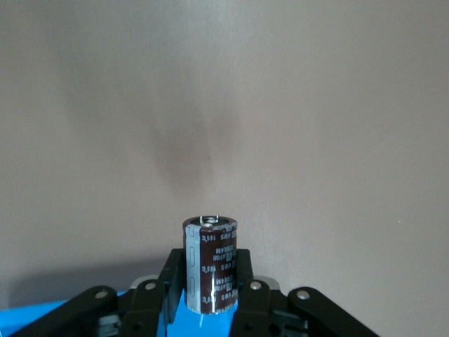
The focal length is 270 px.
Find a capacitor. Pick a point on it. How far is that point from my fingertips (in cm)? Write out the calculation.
Where the fingertips would meet: pixel (209, 274), depth ≈ 16.4 cm
Capacitor: pixel (209, 235), depth ≈ 13.4 cm
Ahead = object depth - fingertip depth = 13.4 - 16.4 = -3.0 cm
Right of the fingertips ≈ 0.2 cm
Down from the fingertips ≈ -3.1 cm
Straight-line distance = √(ahead² + right² + down²) = √((-3.0)² + 0.2² + (-3.1)²) = 4.3 cm
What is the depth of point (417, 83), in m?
0.245
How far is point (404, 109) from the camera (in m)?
0.248
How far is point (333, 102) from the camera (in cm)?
24.4
